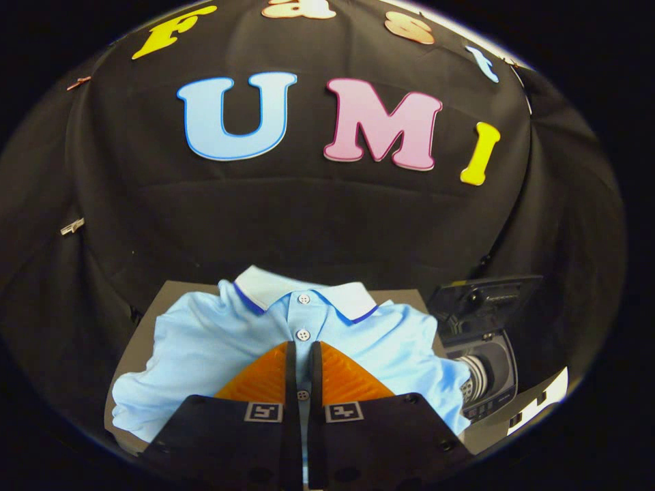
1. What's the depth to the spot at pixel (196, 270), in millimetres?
Looks like 727 millimetres.
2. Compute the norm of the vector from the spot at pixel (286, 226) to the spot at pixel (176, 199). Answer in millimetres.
Somewhere around 368 millimetres.
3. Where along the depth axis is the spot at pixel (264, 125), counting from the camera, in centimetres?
It's about 48.9 centimetres away.
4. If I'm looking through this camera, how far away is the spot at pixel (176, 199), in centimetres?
Maybe 55.6 centimetres.
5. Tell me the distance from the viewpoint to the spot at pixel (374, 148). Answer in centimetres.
57.6 centimetres.
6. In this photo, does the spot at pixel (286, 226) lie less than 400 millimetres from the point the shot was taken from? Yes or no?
No.
